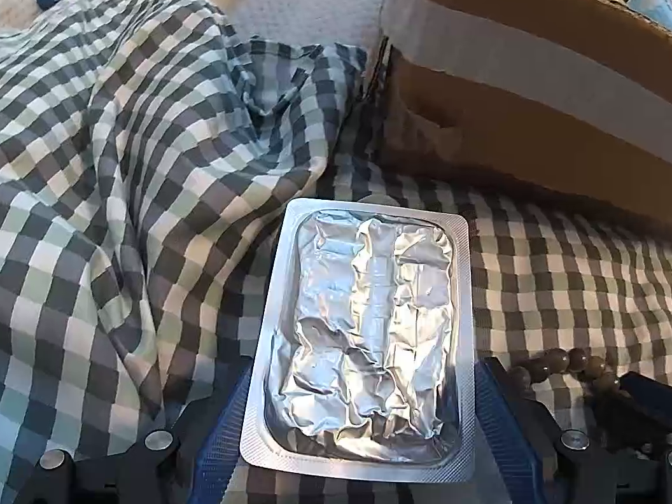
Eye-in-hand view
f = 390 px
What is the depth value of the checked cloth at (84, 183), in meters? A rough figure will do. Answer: 0.14 meters.
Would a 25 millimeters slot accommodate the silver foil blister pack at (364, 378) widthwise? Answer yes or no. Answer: No.
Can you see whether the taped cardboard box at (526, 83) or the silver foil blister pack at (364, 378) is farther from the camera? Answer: The taped cardboard box.
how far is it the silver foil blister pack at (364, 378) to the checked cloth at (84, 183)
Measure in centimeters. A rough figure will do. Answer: 14 centimeters.
